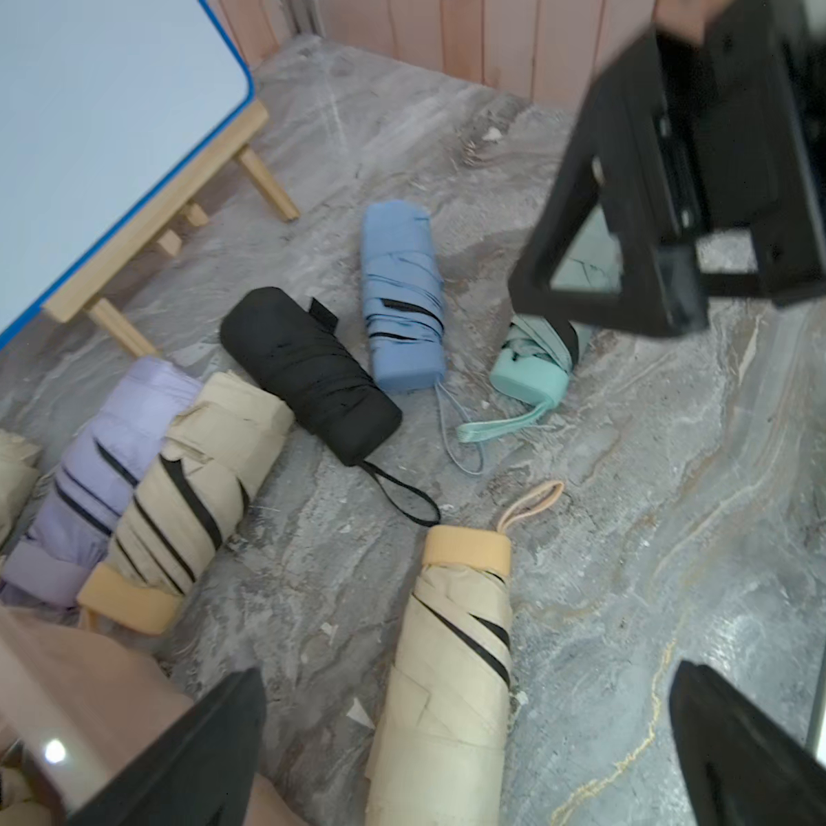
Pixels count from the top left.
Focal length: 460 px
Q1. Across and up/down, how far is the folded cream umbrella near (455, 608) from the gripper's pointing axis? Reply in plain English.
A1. Go 7 mm to the left and 109 mm down.

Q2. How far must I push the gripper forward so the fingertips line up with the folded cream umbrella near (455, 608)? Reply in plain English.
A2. 119 mm in the pointing direction.

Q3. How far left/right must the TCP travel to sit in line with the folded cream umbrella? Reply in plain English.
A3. Estimate: 7 mm to the left.

